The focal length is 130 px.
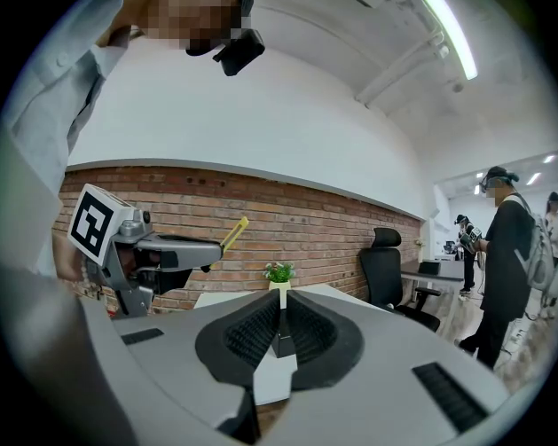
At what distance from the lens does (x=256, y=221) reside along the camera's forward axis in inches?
32.18

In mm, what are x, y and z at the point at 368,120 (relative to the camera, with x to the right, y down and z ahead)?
(1151, -1335, 1281)

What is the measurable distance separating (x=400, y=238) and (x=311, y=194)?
988 mm

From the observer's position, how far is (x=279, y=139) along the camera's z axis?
78.0 cm

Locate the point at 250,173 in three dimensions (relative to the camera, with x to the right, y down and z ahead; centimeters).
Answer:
(-16.7, -29.1, 75.2)

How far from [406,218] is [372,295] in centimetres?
150.3

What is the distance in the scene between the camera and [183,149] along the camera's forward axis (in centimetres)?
57.8

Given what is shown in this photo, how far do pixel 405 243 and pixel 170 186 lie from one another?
268.4 centimetres

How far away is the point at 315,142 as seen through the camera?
2.890 ft

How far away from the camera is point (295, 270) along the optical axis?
0.874m

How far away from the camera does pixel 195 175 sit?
71.4 centimetres

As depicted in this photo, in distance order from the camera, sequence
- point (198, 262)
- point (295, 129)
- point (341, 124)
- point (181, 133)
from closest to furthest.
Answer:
point (198, 262) < point (181, 133) < point (295, 129) < point (341, 124)

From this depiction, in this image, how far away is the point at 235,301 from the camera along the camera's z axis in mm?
82

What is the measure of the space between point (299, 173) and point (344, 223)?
1.942 feet

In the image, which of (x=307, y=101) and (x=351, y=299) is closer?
(x=351, y=299)

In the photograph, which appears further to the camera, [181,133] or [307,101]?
[307,101]

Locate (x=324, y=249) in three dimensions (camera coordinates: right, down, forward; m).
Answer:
(0.339, 0.201, 0.967)

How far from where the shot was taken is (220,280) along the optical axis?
0.710 m

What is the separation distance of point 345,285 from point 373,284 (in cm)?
24.6

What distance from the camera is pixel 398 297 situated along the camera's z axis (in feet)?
3.056

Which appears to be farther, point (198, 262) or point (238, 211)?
point (238, 211)

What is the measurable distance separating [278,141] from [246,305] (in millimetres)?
899

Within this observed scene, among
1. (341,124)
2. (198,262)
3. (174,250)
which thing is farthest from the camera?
(341,124)
